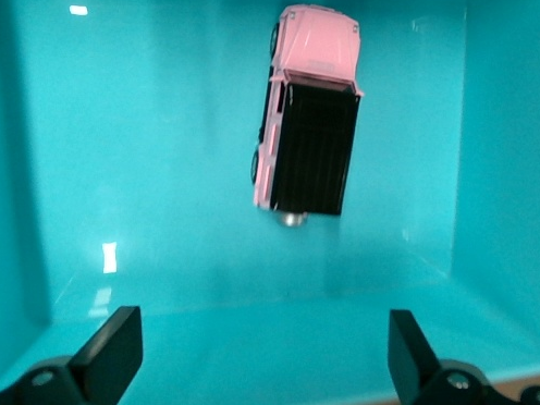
find the forward offset of the jeep at (307, 124) from the fingertips along the tool axis
Measure in cm.
=> 8.1 cm
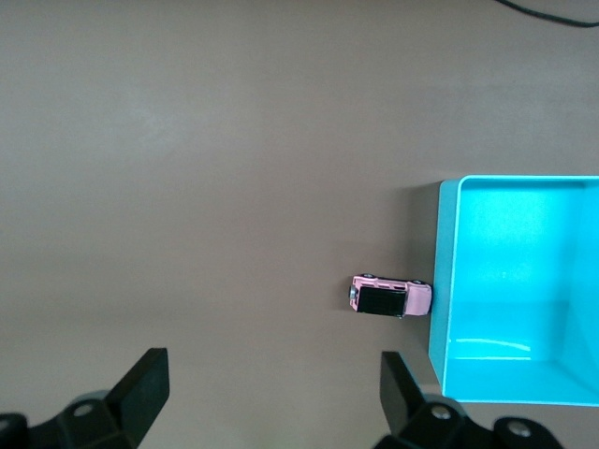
find the forward offset of the jeep at (390, 296) from the fingertips along the tool axis
Measure in cm.
=> 36.9 cm
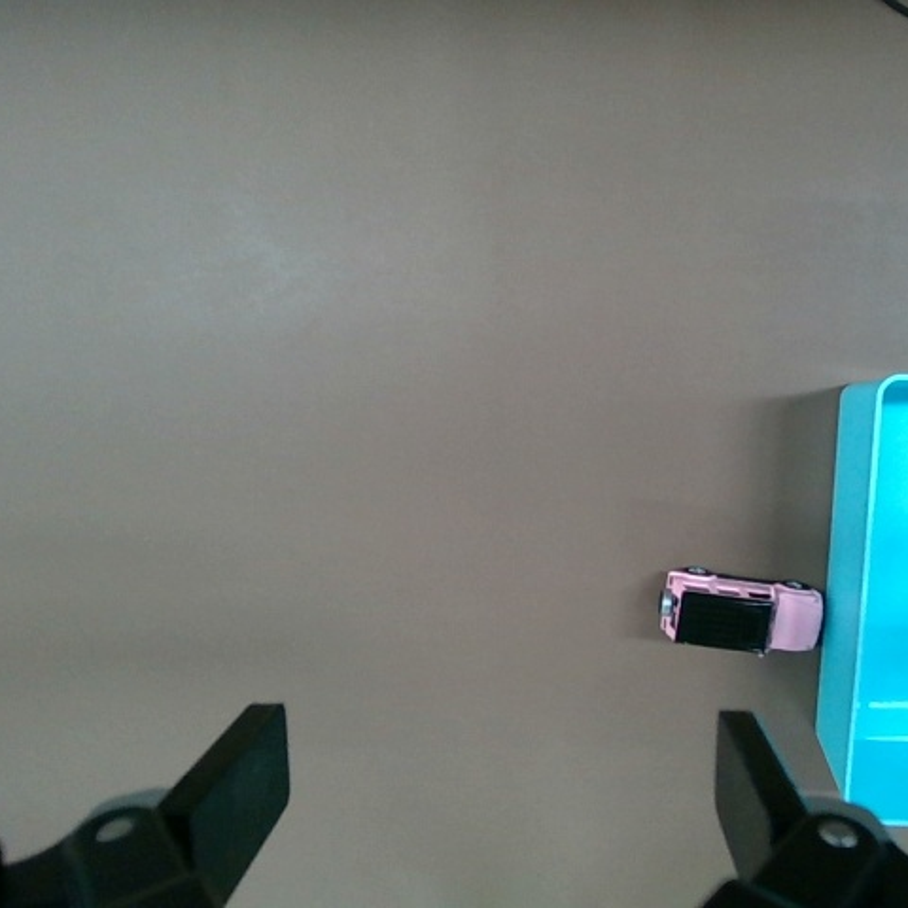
find the forward offset of the jeep at (740, 613) from the fingertips along the tool axis
Measure in cm.
=> 37.8 cm
